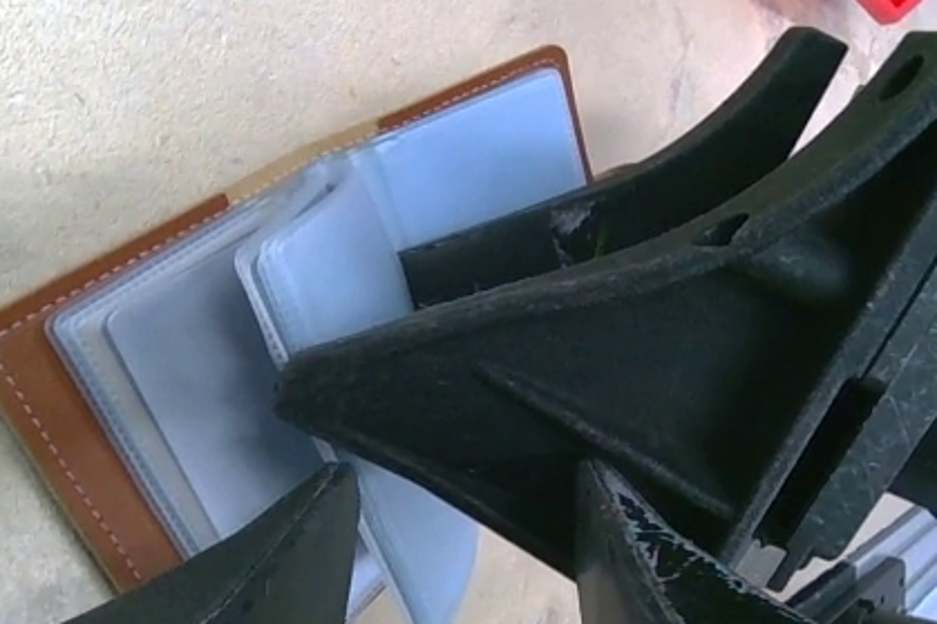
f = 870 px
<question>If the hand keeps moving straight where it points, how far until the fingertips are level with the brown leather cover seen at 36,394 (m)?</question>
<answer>0.014 metres.</answer>
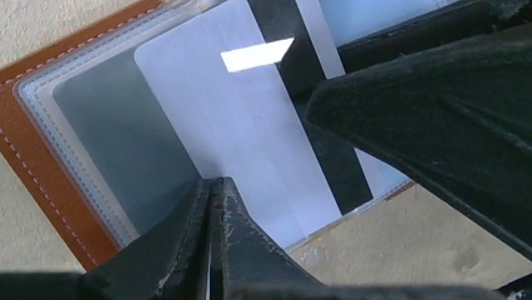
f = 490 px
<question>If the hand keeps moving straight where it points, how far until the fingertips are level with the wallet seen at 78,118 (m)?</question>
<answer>0.009 metres.</answer>
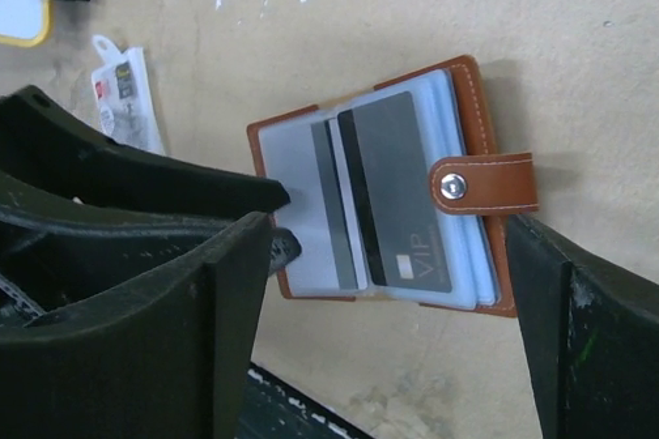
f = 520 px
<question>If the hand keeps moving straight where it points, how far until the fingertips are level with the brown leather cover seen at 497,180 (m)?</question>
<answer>0.029 metres.</answer>
